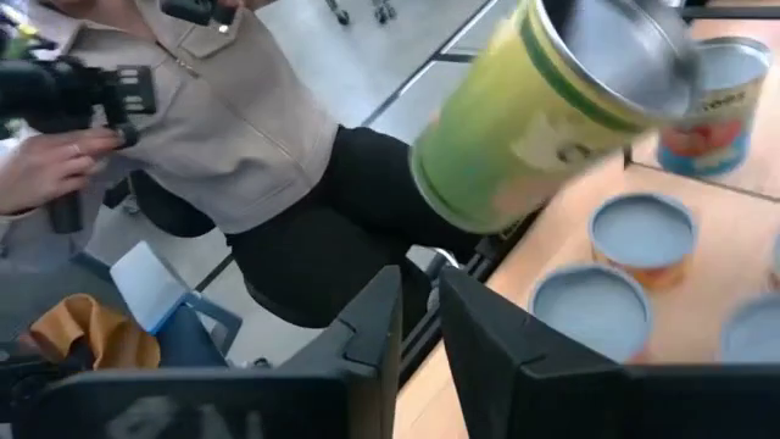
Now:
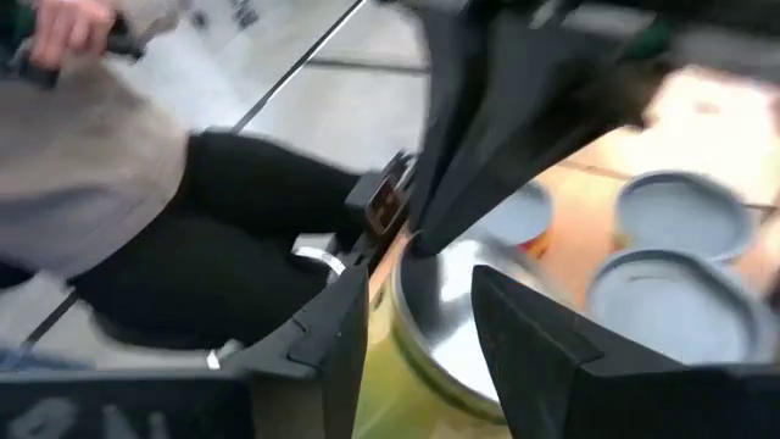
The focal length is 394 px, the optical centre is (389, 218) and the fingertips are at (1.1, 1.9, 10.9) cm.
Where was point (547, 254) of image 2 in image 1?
[683, 283]
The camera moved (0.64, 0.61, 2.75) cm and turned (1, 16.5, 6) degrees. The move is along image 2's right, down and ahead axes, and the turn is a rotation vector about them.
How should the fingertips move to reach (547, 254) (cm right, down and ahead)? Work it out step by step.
Same point in image 1: (683, 283)
Lens distortion: small
With the camera's turn undone = (683, 283) rotated by (-1, -16.5, -6) degrees = (539, 259)
Shift in x = 539 - 547 = -8 px, too small to triangulate
Depth ~ 28.3 cm
Right of the camera = (x - centre x) * depth / focal length = (547 - 389) * 28.3 / 394 = 11.3 cm
Down from the camera = (y - centre y) * depth / focal length = (254 - 218) * 28.3 / 394 = 2.6 cm
From the fingertips = (right, down, depth) - fingertips = (11.3, 2.6, 28.3) - (1.1, 1.9, 10.9) = (10.2, 0.7, 17.4) cm
Is that point where the fingertips would close? no
